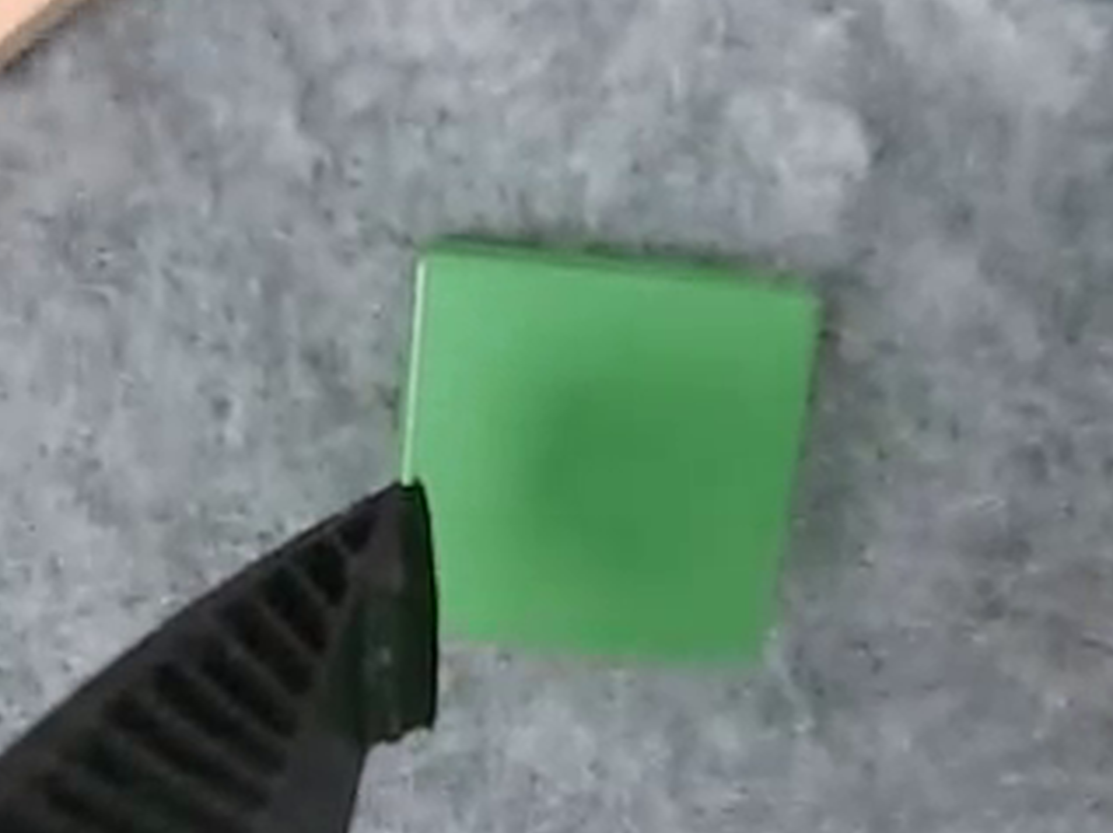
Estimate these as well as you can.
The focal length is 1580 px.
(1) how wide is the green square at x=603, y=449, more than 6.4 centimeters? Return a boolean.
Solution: false
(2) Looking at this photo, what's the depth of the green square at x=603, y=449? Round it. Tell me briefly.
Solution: From the viewpoint of this photo, the green square at x=603, y=449 is 14 centimeters away.
